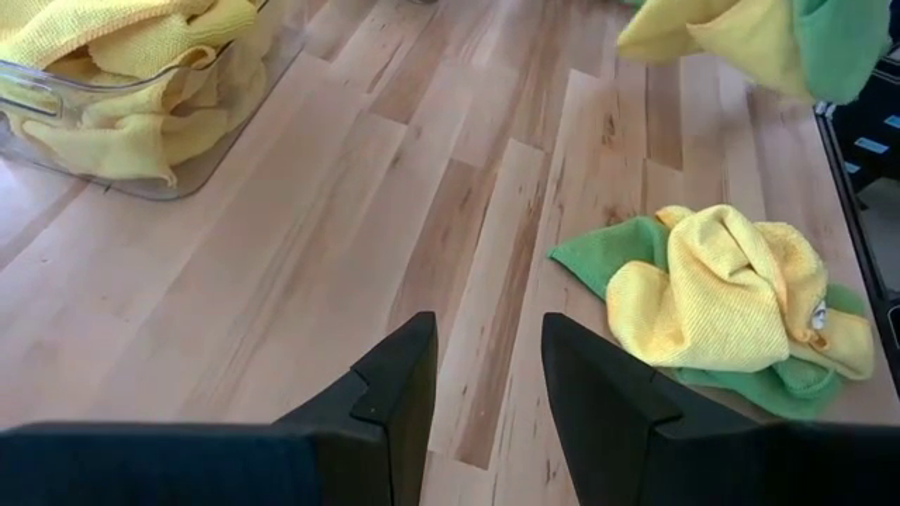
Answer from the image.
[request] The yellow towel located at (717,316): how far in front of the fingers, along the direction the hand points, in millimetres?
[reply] 166 mm.
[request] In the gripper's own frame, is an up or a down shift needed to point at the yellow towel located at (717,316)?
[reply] Down.
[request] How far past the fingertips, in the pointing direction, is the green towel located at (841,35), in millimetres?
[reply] 282 mm.
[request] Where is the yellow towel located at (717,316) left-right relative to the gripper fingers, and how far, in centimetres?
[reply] Right: 16 cm.
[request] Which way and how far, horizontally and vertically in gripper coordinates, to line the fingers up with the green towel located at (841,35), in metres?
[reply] Right: 0.28 m, up: 0.10 m.
